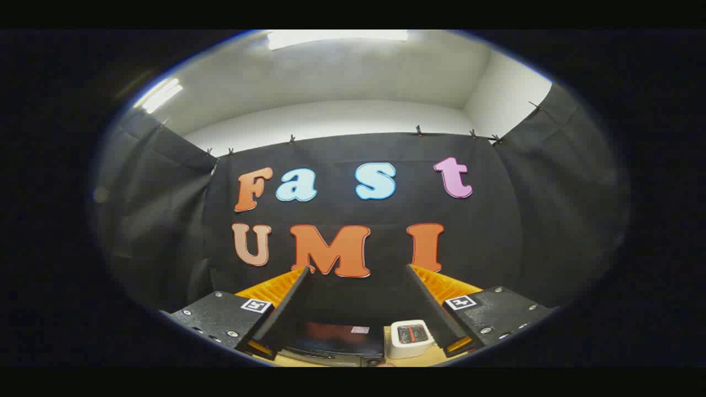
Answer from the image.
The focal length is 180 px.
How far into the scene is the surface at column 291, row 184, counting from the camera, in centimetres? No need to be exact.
81 centimetres.
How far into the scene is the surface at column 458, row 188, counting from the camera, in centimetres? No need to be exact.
73 centimetres.
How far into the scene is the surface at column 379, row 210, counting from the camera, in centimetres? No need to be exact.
73 centimetres.
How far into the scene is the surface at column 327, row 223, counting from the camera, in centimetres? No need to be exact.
74 centimetres.
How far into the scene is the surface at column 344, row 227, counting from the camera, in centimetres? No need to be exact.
73 centimetres.
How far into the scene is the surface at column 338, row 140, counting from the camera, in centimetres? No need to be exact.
86 centimetres.
